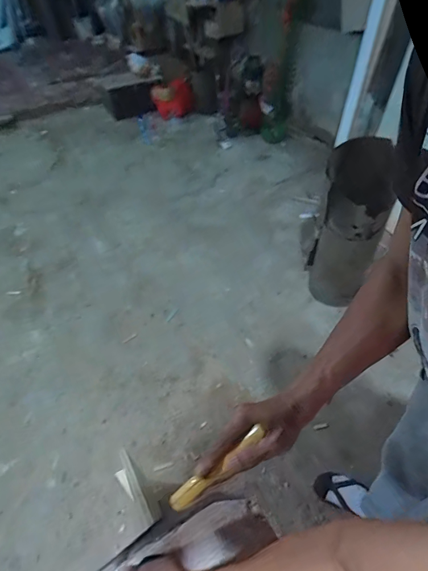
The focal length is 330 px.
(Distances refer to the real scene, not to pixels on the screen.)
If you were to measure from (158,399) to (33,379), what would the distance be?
551mm

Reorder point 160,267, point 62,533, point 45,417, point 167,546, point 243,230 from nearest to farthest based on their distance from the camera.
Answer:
point 167,546, point 62,533, point 45,417, point 160,267, point 243,230

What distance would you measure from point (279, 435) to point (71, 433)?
3.792 ft

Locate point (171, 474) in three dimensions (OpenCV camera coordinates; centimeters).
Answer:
(-15.2, 67.6, 119.5)

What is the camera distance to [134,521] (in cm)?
109.9

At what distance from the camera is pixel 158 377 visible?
4.757ft

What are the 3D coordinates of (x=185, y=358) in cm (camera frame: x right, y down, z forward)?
(-12.9, 32.7, 149.3)

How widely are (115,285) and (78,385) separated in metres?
0.575

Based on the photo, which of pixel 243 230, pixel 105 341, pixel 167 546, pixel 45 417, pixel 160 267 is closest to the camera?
pixel 167 546

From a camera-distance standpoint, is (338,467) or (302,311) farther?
(302,311)

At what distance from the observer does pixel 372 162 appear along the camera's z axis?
124.3cm

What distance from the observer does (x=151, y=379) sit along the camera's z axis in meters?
1.446

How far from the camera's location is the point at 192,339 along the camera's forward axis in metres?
1.561

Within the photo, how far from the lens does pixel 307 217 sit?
2.125 meters

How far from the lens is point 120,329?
1.617m

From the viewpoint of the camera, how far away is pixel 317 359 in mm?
449

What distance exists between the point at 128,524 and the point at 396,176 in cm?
153.4

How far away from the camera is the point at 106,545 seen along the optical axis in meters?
1.074

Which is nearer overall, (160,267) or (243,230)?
(160,267)

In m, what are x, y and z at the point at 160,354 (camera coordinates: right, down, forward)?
(-0.244, 0.312, 1.516)

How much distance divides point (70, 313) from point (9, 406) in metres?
0.504

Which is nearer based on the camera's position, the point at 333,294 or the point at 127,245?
the point at 333,294

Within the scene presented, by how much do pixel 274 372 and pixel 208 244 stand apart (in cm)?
90.5
